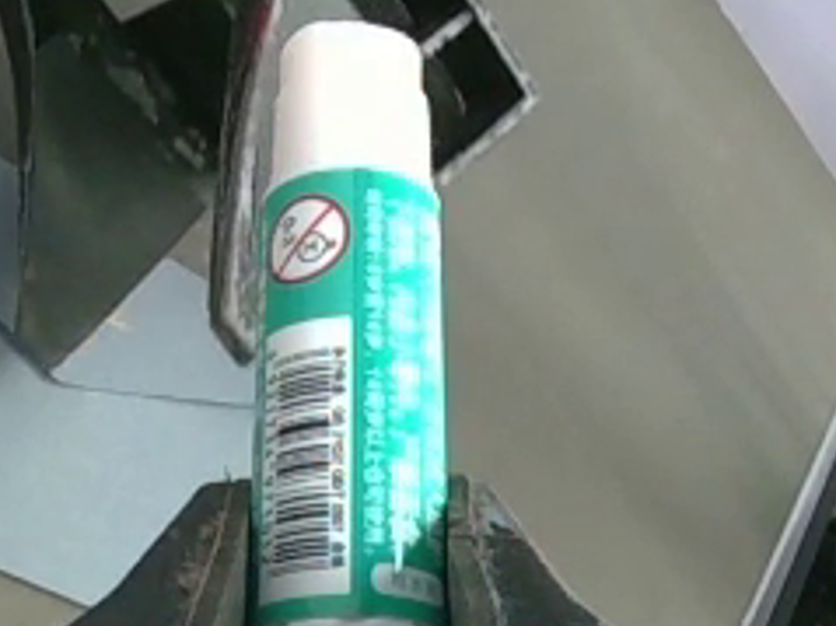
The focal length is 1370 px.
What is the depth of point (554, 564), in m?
0.468
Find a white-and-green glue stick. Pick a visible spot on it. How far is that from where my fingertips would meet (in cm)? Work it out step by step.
Where the fingertips would meet: at (348, 517), depth: about 14.9 cm
White-and-green glue stick: at (351, 313), depth: about 13.4 cm
Ahead = object depth - fingertip depth = 13.4 - 14.9 = -1.5 cm
Right of the fingertips: about 0.0 cm
Down from the fingertips: about -2.2 cm
Straight-line distance = sqrt(ahead^2 + right^2 + down^2) = sqrt((-1.5)^2 + 0.0^2 + (-2.2)^2) = 2.7 cm
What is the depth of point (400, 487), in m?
0.127
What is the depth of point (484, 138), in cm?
27.6
